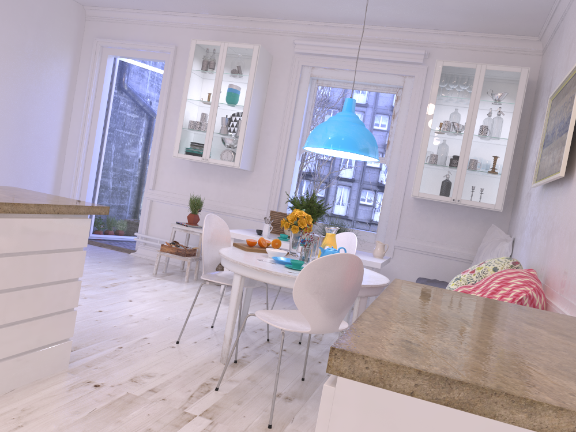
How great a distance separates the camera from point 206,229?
342 cm

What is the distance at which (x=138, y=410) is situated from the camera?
229 centimetres

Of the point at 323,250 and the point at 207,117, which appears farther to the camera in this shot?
the point at 207,117

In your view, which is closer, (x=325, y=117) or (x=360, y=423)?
(x=360, y=423)

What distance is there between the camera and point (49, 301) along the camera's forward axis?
94.9 inches

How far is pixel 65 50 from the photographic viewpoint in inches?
247

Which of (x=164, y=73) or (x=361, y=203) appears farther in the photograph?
(x=361, y=203)

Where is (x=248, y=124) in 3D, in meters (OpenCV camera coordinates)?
(-0.42, -0.97, 5.44)

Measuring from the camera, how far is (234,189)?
586 cm

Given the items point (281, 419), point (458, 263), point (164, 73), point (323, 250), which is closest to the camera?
point (281, 419)

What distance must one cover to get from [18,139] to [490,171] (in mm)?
5092

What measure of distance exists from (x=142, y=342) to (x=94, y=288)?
1.35m

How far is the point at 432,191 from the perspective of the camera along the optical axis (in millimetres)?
4817

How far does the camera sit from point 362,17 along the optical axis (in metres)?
5.14

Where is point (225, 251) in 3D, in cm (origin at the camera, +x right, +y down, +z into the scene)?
(-40, 23, 332)

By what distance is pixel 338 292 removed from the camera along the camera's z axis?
244 cm

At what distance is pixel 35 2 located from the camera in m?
5.74

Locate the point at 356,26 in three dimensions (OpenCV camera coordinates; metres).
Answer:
(0.72, -1.99, 5.37)

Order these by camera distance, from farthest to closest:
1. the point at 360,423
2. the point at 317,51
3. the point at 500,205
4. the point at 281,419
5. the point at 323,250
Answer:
the point at 317,51 > the point at 500,205 > the point at 323,250 > the point at 281,419 > the point at 360,423

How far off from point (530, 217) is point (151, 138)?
5156 millimetres

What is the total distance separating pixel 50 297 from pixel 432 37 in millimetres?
4386

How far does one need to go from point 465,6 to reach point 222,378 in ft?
12.2

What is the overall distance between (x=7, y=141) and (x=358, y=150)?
4.27m
